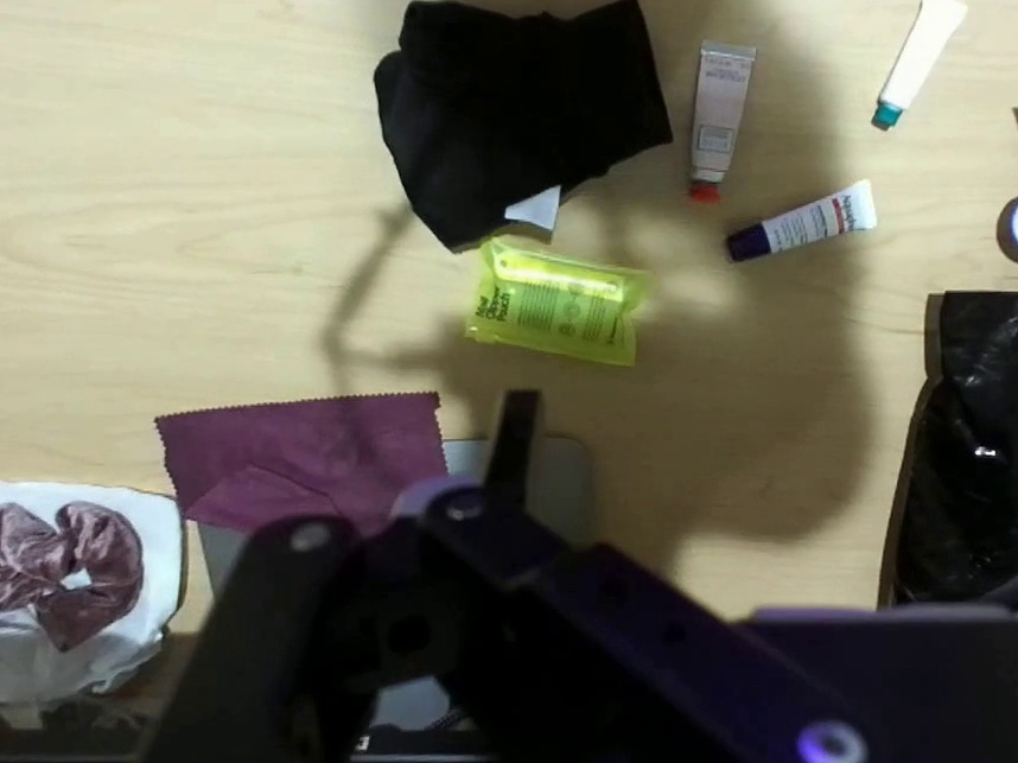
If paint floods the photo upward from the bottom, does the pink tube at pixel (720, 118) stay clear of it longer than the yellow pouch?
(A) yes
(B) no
(A)
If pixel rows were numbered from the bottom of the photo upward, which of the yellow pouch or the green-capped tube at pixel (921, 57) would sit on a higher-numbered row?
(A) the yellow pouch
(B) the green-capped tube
(B)
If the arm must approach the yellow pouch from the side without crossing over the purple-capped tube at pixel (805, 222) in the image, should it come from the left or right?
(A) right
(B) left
(B)
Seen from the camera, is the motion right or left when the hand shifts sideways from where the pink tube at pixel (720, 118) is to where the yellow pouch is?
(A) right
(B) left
(B)
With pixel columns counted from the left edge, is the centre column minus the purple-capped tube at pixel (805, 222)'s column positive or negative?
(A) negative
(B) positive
(A)
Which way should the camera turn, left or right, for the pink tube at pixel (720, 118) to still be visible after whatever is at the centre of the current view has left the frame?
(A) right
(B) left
(A)
